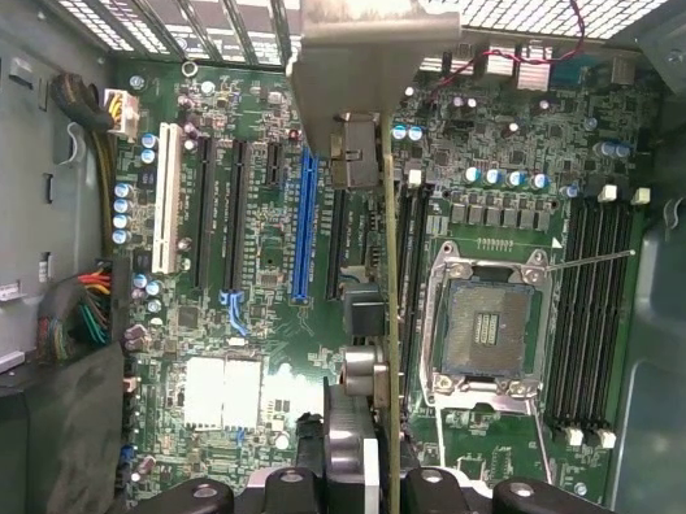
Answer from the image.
Operator: Is the spot at column 182, row 165 nearer than 20 cm to the camera or not?
Robot: No
Operator: State how much farther from the camera the spot at column 456, row 207 is than the spot at column 380, row 374. In centimetres, please. Tell me briefly.
Robot: Roughly 18.6 cm.
Operator: Please report the distance between the lens and the empty processor socket at column 485, row 331. In centimetres, please. Tell me briefly.
Robot: 31.6 cm from the camera.
Operator: If I drew a straight line from the motherboard at column 237, row 390 to the empty processor socket at column 485, row 331, how long would it be, in centimetres? Tell me briefly.
Robot: It comes to 15.7 cm.
Operator: What's the camera depth reading for the motherboard at column 237, row 390, in centimetres? Tell me briefly.
Robot: 30.9 cm from the camera.
Operator: How far from the spot at column 189, row 226 is the spot at column 98, row 273, in centimetres? Tell me briefly.
Robot: Best guess: 5.8 cm.
Operator: Is the spot at column 98, row 273 less than 10 cm from the camera?
Robot: No
